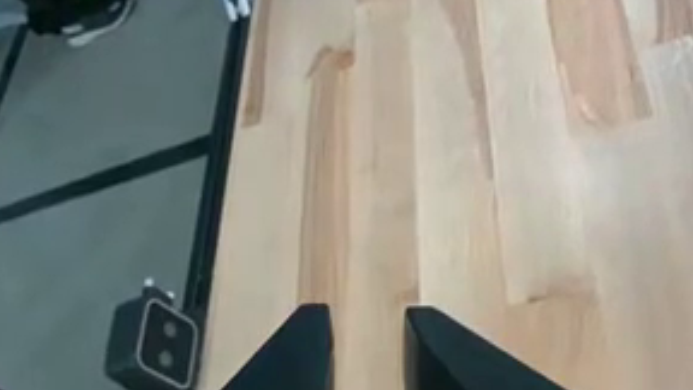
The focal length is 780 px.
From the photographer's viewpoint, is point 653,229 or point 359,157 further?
point 359,157

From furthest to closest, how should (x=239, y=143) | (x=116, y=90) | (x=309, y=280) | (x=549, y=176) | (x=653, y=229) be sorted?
(x=116, y=90), (x=239, y=143), (x=309, y=280), (x=549, y=176), (x=653, y=229)

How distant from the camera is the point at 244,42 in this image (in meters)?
0.63

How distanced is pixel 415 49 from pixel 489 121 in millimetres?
93

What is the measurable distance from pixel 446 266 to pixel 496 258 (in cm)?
2.8

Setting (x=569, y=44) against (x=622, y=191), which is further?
(x=569, y=44)

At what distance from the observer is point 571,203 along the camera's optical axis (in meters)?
0.41

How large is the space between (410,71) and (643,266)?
0.698 feet

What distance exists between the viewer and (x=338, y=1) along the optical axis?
60.5 cm

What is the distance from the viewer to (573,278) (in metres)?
0.39

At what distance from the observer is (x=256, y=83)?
595 millimetres

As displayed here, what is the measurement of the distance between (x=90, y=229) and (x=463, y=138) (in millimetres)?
1697

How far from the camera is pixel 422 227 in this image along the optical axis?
17.63 inches

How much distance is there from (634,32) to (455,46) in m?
0.11

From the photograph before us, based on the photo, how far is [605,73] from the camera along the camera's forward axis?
44.8 centimetres

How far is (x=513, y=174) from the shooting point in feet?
1.44

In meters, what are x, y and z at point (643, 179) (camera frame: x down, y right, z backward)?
(-0.008, 0.149, -0.400)

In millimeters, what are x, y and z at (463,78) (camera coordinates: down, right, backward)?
(-73, 73, -497)

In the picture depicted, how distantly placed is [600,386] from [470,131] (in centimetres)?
17.4

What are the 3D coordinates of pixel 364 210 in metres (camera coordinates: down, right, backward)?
(0.009, 0.010, -0.474)

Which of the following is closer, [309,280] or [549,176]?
[549,176]

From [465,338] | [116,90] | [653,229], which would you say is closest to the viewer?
[465,338]

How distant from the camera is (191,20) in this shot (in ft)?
7.65
